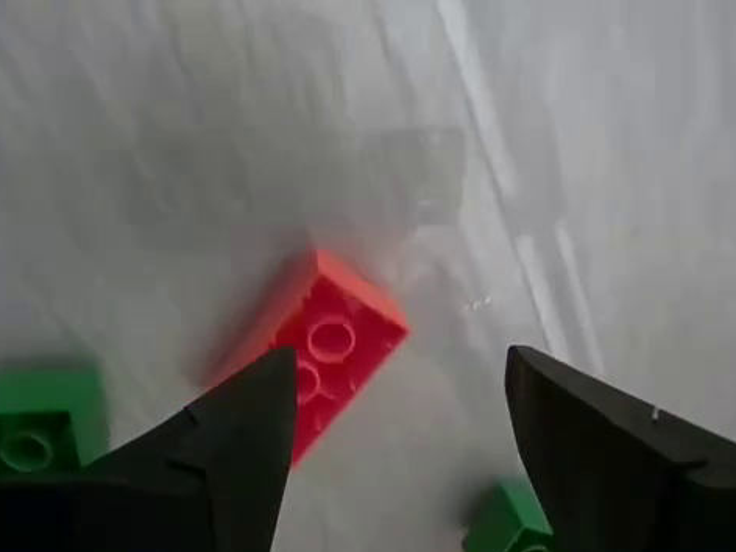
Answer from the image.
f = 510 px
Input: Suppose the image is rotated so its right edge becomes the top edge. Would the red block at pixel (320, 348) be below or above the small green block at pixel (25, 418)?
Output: above
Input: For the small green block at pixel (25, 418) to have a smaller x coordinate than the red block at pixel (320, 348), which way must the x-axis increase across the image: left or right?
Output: right
